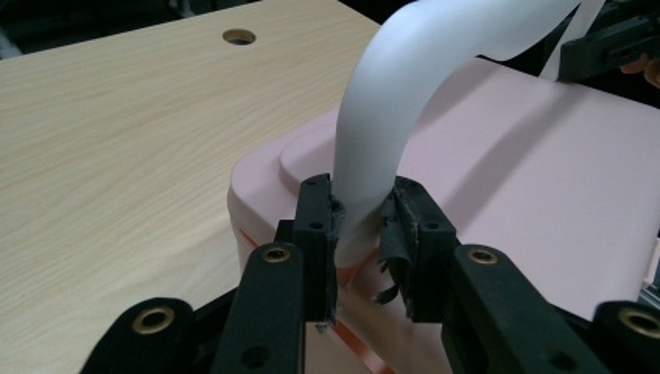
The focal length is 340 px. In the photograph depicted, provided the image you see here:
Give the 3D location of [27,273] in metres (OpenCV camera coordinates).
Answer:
(-0.225, 0.064, 0.250)

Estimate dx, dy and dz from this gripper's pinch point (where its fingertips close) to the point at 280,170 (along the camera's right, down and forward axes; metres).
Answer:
(-0.033, -0.015, 0.051)

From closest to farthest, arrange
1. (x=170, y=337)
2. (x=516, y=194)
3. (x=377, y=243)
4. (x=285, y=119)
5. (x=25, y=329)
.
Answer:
(x=170, y=337)
(x=377, y=243)
(x=516, y=194)
(x=25, y=329)
(x=285, y=119)

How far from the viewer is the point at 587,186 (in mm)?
159

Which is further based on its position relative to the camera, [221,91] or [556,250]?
[221,91]

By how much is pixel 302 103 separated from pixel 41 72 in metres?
0.30

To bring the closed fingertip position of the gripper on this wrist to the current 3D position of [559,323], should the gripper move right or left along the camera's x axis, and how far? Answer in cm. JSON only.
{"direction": "right", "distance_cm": 2.7}

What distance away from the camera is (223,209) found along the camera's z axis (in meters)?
0.31

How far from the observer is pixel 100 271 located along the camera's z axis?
10.19 inches

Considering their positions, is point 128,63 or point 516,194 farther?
point 128,63

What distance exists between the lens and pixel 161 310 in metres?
0.06

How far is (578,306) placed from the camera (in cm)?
9.7

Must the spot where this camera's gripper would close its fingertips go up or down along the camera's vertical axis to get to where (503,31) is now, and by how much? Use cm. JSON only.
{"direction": "up", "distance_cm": 4.8}

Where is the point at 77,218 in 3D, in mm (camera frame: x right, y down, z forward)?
(-213, 27, 283)

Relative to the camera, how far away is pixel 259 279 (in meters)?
0.06

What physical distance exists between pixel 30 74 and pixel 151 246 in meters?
0.29

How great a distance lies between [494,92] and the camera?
0.21 m

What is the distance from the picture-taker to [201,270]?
27.3 centimetres

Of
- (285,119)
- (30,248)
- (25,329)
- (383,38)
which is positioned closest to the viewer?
(383,38)

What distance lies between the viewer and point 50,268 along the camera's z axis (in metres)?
0.26

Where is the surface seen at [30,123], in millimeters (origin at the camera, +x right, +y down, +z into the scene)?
(-303, -64, 339)

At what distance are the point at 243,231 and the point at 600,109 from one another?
21.9cm

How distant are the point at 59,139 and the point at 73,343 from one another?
20.9 cm

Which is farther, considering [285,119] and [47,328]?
[285,119]

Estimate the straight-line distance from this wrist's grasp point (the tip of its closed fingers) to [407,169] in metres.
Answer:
0.06

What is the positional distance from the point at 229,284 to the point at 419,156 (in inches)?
7.33

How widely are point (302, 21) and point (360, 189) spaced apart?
566 millimetres
